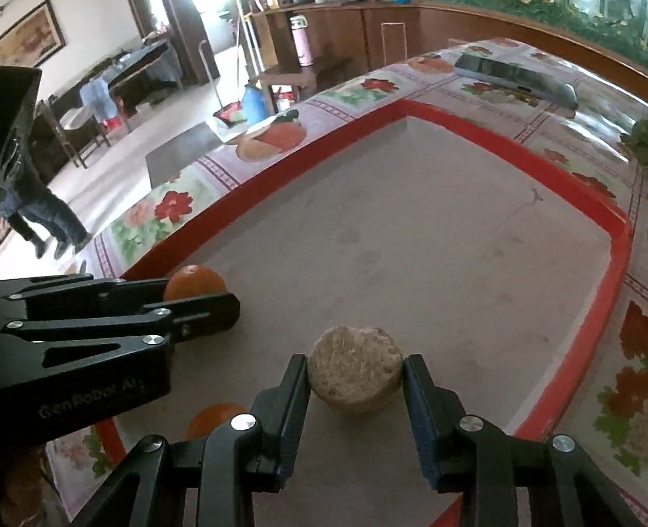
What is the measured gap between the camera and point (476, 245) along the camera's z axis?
0.547 ft

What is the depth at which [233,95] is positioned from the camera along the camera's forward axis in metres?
2.429

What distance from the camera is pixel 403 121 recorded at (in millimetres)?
240

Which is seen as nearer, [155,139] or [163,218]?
[163,218]

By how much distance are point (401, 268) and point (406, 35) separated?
137.9cm

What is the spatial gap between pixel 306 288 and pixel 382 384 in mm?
80

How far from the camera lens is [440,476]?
0.059m

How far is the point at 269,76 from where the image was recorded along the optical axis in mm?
1291

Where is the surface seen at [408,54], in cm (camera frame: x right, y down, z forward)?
(35.1, -93.9, 114.8)

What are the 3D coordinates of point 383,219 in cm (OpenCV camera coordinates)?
(3.6, -2.7, 19.0)

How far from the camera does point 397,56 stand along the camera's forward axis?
46.02 inches

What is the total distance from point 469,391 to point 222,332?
0.421 feet

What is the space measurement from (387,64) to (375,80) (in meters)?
1.159

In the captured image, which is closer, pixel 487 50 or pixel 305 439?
pixel 305 439

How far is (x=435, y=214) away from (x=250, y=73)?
7.121ft

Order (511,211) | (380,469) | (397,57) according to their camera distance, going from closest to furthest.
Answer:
(380,469) < (511,211) < (397,57)

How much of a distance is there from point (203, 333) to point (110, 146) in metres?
3.518

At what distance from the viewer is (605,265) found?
134mm

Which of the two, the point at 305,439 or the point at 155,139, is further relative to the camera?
the point at 155,139

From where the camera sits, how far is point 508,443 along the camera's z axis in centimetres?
5.9

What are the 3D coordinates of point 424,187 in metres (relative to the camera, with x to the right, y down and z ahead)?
(0.067, -0.052, 0.202)

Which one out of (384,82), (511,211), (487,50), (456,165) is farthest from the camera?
(487,50)

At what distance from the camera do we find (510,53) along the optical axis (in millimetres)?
368
